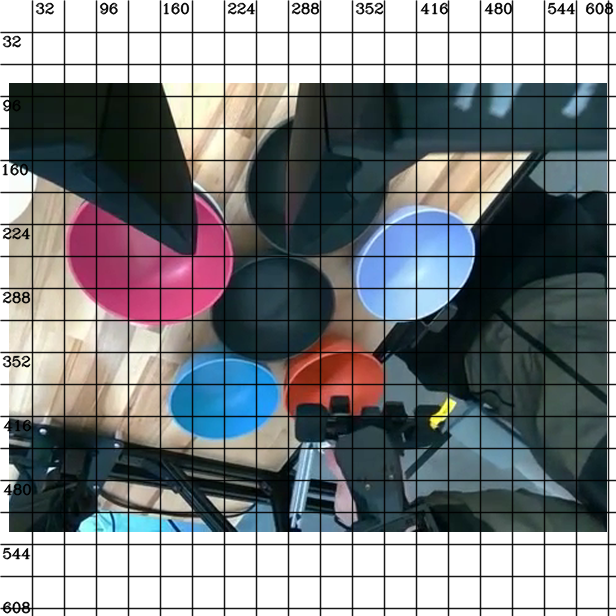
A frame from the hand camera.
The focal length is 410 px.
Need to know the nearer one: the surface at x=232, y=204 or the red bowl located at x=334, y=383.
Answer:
The surface at x=232, y=204 is in front.
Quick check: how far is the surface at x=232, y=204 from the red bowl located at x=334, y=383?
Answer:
Roughly 318 millimetres.
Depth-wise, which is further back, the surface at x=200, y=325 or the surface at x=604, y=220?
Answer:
My answer is the surface at x=604, y=220.
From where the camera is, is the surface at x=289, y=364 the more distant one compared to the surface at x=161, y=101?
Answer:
yes
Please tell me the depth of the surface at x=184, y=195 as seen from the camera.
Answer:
Maybe 90 millimetres.
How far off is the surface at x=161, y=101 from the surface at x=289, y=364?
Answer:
I get 505 millimetres.
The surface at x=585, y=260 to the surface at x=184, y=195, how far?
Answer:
Looks like 930 millimetres.
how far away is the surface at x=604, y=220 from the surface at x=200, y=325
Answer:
I'd say 791 millimetres.
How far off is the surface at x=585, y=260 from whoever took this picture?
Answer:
I'd estimate 825 millimetres.
